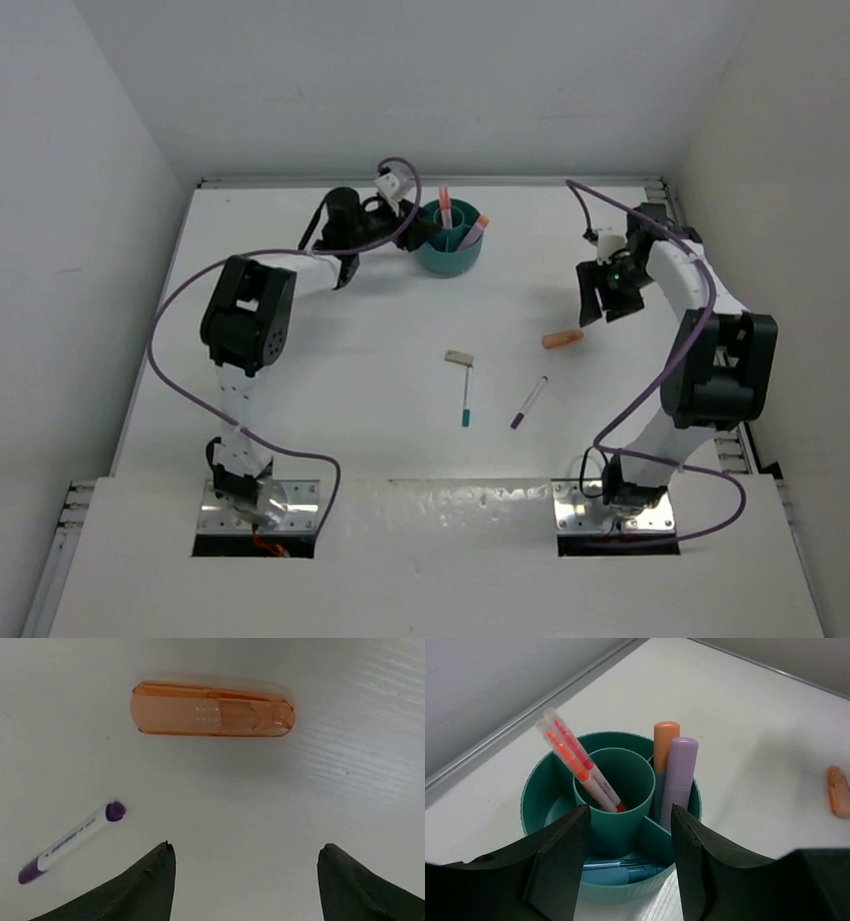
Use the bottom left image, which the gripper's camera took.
Sideways, where's the purple-ended pen seen at (70, 843) compared to the fingertips?
Left by 12.3 cm

Fingertips to the loose orange cylinder seen at (212, 710): how far?
8.6 cm

In the direction the fingers point, how far is the purple-ended pen seen at (70, 843) ahead of the jaws?
7.8 cm

